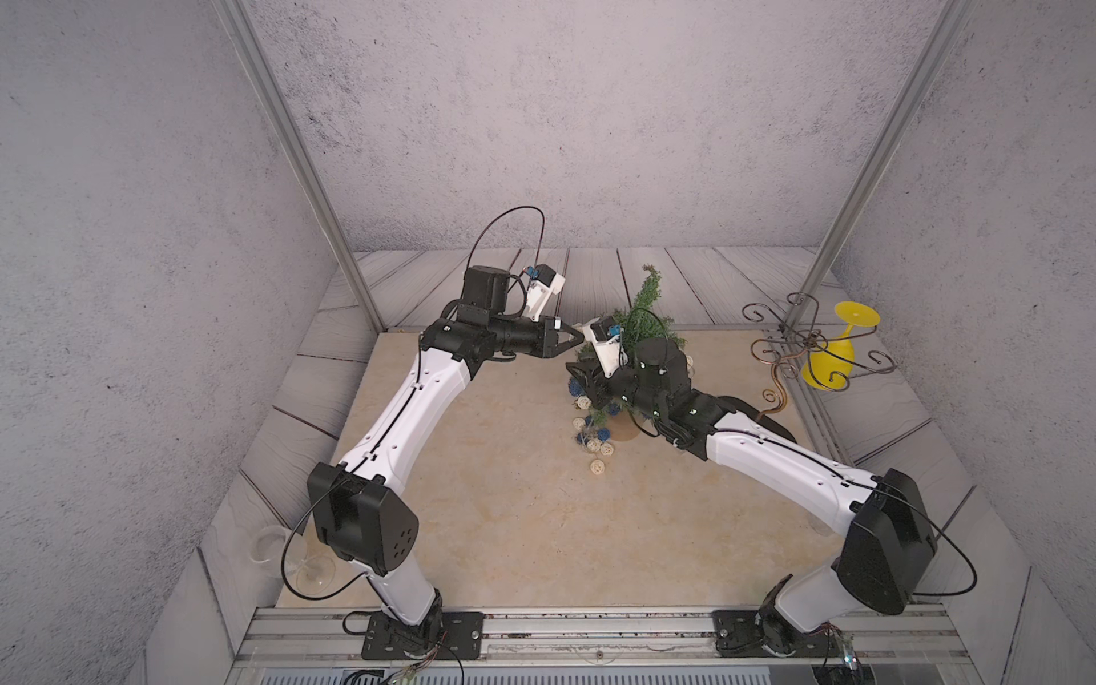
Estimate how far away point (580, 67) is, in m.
0.793
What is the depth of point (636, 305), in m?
0.753
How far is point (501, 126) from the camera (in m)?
0.867
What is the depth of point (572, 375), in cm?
75.0
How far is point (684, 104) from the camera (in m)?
0.838
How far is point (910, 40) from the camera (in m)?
0.760
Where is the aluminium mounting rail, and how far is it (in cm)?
(525, 642), 74.2 cm
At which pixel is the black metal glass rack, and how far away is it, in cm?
(796, 327), 124.2 cm
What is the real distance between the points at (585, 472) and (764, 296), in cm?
71.0
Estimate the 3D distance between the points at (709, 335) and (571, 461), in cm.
55.9
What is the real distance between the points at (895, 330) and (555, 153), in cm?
79.2
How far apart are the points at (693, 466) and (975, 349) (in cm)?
52.6
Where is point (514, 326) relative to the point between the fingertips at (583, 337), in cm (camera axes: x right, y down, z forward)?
-11.1, -1.3, -8.5
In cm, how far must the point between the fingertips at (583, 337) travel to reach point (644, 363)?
17.3
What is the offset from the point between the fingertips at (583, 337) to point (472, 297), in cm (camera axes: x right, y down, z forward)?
-16.2, -4.9, -14.1
